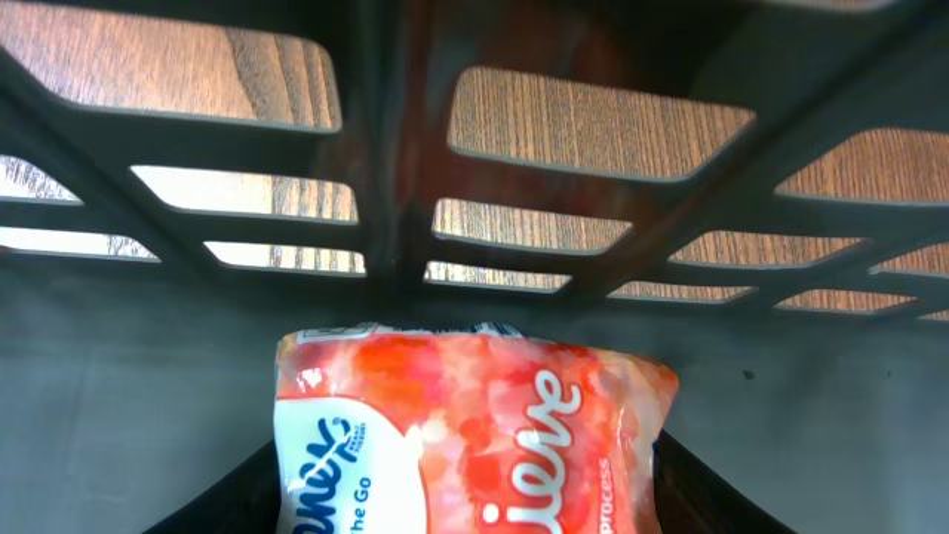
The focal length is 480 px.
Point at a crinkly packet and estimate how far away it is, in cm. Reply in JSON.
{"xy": [479, 429], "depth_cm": 7.2}
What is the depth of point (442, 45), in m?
0.039
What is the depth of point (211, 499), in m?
0.062
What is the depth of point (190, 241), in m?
0.079
